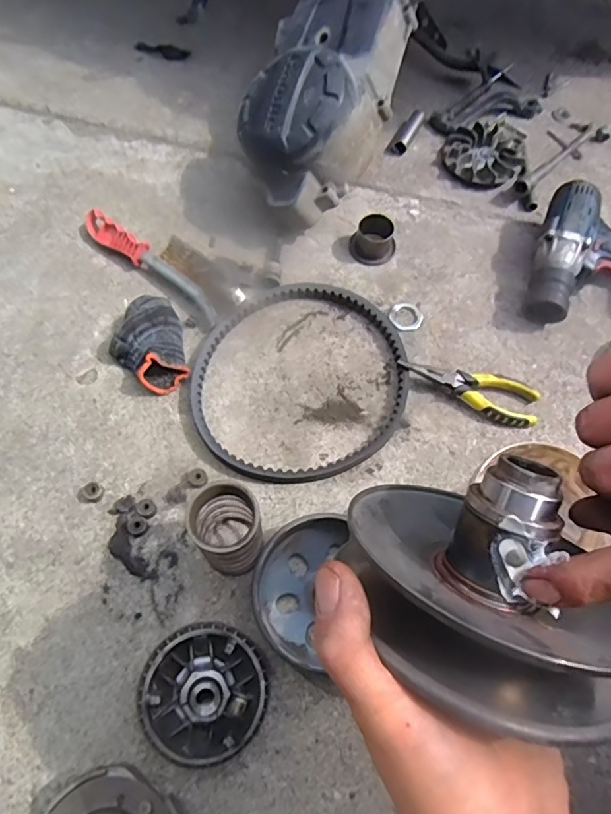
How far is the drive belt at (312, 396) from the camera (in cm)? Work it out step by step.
Edge pixels: (188, 385), (409, 385)
True size across the view ~ 24.6 cm
Size in pixels = 409 - 188 = 221 px
Focal length ~ 530 px
Distance = focal length * true size / size in pixels = 530 * 24.6 / 221 = 59.0 cm
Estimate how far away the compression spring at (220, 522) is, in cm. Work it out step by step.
Edge pixels: (225, 480), (225, 575)
True size across the view ~ 8.4 cm
Size in pixels = 575 - 480 = 95 px
Distance = focal length * true size / size in pixels = 530 * 8.4 / 95 = 46.9 cm
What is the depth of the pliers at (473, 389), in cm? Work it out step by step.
Edge pixels: (400, 360), (529, 403)
True size across the view ~ 15.3 cm
Size in pixels = sqrt((529 - 400)**2 + (403 - 360)**2) = 136 px
Distance = focal length * true size / size in pixels = 530 * 15.3 / 136 = 59.6 cm
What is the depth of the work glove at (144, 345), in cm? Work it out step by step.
Edge pixels: (151, 295), (152, 393)
True size across the view ~ 10.9 cm
Size in pixels = sqrt((152 - 151)**2 + (393 - 295)**2) = 98 px
Distance = focal length * true size / size in pixels = 530 * 10.9 / 98 = 58.9 cm
